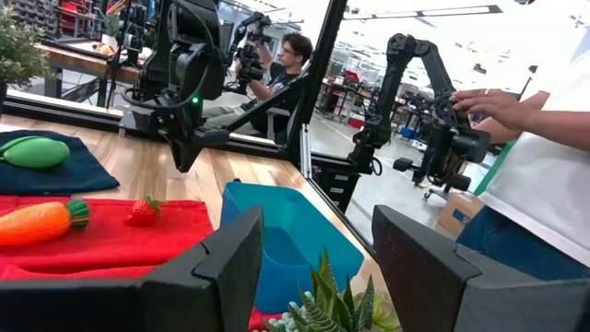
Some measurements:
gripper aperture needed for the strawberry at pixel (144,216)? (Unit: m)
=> I'd say 0.036 m.
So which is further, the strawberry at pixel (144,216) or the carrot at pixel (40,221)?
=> The more distant is the strawberry.
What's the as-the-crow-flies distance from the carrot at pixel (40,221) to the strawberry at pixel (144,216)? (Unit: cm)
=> That's roughly 10.7 cm.
